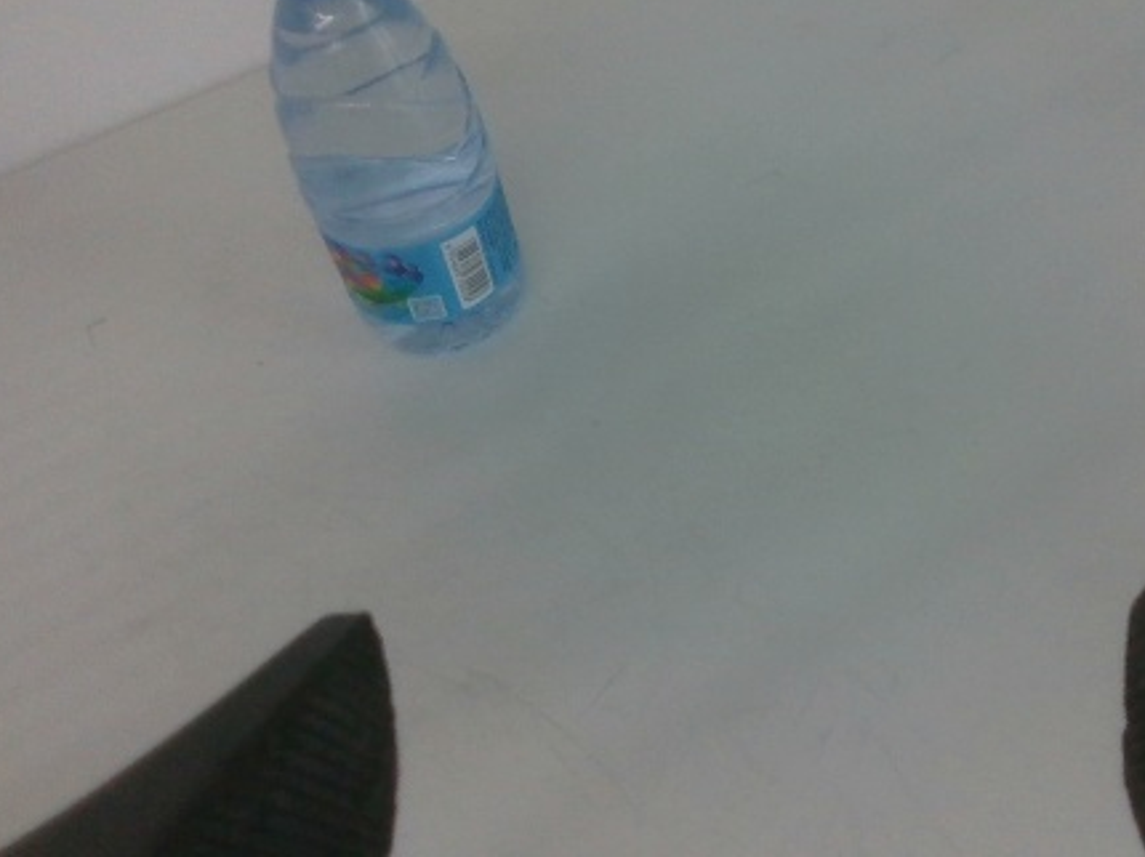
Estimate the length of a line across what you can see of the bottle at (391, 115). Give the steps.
Actual span: about 6.0 cm
Edges: (287, 146), (469, 93)
Span in the image = sqrt((469 - 287)^2 + (146 - 93)^2) = 190 px
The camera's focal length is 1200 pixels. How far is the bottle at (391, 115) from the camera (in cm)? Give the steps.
Depth = focal length * actual span / span in the image = 1200 * 6.0 / 190 = 37.9 cm
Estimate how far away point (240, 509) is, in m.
0.429
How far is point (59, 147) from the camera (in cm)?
56.2
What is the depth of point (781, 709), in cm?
35.9
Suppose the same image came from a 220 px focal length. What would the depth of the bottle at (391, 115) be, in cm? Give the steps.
Depth = focal length * actual span / span in the image = 220 * 6.0 / 190 = 6.9 cm
